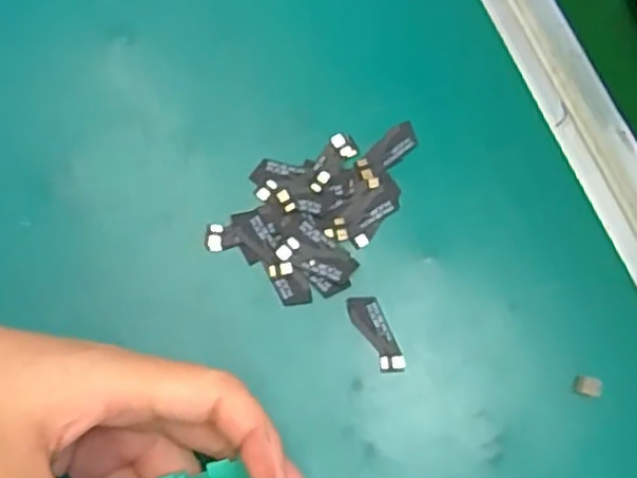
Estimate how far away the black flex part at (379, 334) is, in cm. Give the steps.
Opposite edges: (357, 297), (392, 373)
Real size ≈ 3.8 cm
Apparent size = √((392 - 357)² + (373 - 297)²) = 84 px
Focal length ≈ 700 px
Depth = focal length · real size / apparent size = 700 · 3.8 / 84 = 31.7 cm
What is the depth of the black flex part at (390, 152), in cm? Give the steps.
Opposite edges: (361, 170), (411, 124)
Real size ≈ 3.3 cm
Apparent size = √((411 - 361)² + (170 - 124)²) = 68 px
Depth = focal length · real size / apparent size = 700 · 3.3 / 68 = 34.0 cm
